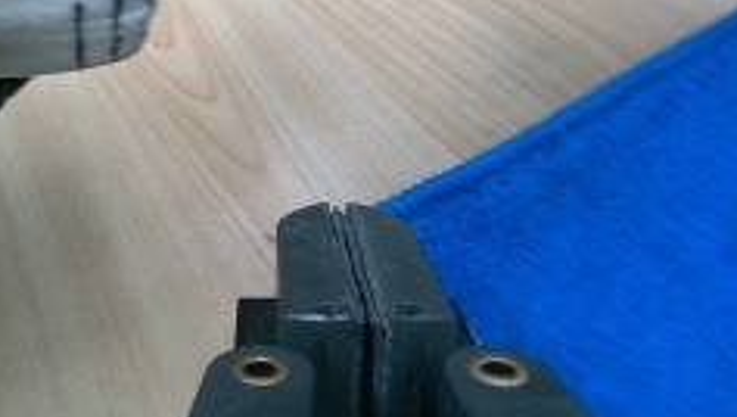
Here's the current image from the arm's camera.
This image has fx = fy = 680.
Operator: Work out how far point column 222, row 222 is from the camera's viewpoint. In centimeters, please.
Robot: Roughly 20.4 centimeters.
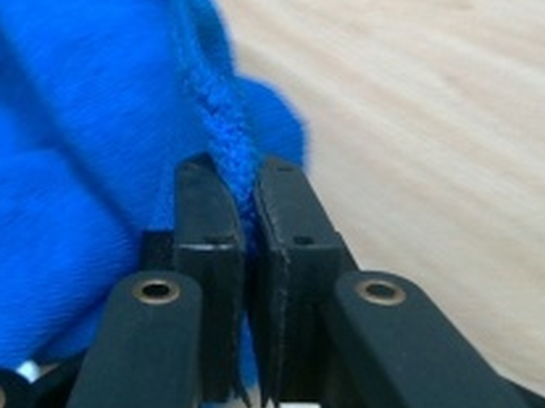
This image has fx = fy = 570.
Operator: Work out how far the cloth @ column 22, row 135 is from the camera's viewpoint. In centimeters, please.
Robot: Roughly 18.6 centimeters.
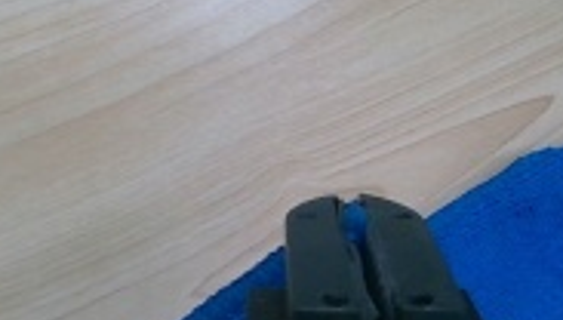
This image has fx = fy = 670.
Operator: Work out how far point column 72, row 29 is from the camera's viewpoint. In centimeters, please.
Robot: Roughly 21.0 centimeters.
